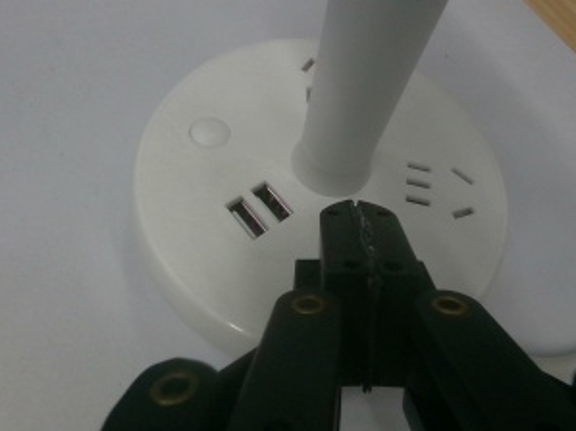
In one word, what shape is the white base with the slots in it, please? Round
Tell me: the round button near [209, 133] or the point at [397, 272], which is nearer the camera? point at [397, 272]
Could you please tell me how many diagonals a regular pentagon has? A regular pentagon has five diagonals.
How far is the stem near [366, 81] from where the picture was taken in inches? Digits only. 3.0
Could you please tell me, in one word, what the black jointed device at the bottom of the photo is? Gripper
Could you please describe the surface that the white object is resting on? It is resting on a plain, smooth, pale surface.
